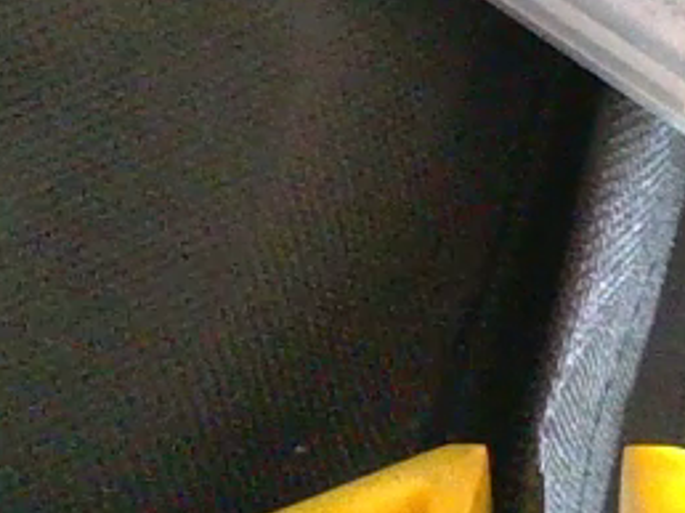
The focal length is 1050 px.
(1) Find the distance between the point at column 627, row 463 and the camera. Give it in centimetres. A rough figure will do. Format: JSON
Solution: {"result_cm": 9}
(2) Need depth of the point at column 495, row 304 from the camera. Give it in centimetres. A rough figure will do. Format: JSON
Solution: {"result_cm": 11}
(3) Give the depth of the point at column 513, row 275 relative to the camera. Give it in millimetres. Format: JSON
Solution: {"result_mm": 107}
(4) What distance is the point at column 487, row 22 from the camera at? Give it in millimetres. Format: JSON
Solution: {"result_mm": 110}
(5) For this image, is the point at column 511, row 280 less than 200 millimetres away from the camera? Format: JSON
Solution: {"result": true}
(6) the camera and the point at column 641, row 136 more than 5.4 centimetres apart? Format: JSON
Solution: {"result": true}
